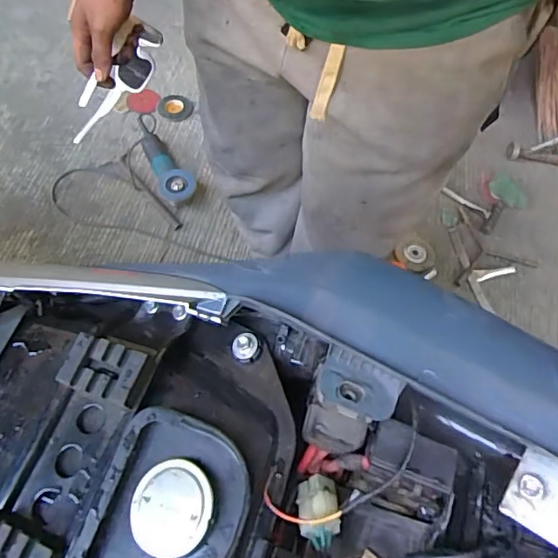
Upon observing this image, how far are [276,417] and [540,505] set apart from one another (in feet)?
0.541

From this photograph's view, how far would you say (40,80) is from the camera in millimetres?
1526

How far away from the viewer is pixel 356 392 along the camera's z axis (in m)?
0.330

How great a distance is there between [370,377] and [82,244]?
110.8cm

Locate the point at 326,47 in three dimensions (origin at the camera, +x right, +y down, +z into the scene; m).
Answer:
(0.045, -0.228, 0.494)

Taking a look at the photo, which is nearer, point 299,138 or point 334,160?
point 334,160

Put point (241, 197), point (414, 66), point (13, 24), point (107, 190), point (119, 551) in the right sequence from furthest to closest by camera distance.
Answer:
point (13, 24), point (107, 190), point (241, 197), point (414, 66), point (119, 551)

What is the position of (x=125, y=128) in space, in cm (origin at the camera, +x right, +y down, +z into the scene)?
(-44.5, -43.3, 143.4)

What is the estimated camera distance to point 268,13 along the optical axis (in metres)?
0.501

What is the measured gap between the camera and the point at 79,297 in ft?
1.701

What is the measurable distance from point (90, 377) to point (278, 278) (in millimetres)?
156

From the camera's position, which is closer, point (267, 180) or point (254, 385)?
point (254, 385)

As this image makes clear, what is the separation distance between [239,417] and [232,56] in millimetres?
405

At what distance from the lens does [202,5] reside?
556 mm

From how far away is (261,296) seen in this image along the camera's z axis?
410 millimetres

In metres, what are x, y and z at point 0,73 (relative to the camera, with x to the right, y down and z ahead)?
(-0.863, -0.633, 1.495)

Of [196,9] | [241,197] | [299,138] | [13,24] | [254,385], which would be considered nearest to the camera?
[254,385]

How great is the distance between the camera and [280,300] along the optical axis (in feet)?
1.325

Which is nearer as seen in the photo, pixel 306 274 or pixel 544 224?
pixel 306 274

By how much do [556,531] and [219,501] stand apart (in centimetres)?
19.0

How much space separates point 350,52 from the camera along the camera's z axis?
48.3 cm

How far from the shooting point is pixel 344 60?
492 millimetres

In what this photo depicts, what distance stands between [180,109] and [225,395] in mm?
1247
